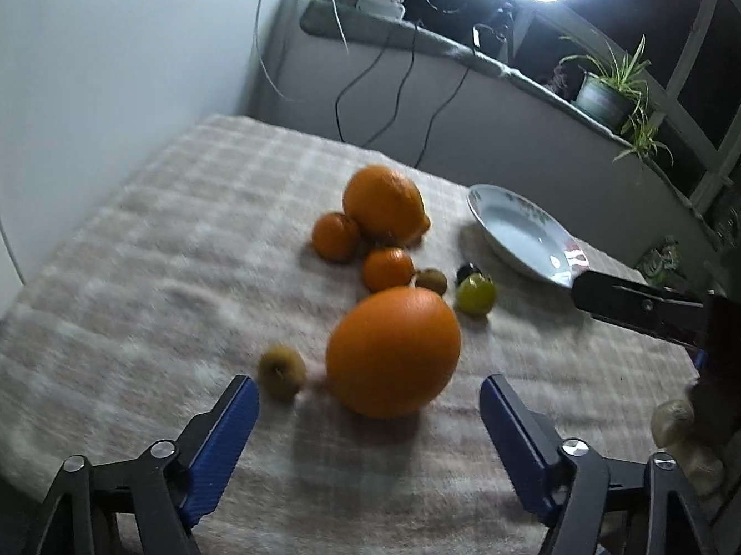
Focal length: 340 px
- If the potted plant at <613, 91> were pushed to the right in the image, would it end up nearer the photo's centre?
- No
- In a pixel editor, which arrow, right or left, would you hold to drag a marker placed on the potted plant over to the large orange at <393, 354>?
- Left
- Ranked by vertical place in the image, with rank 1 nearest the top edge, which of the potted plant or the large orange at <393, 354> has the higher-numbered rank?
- The large orange
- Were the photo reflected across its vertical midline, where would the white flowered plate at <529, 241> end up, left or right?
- Left
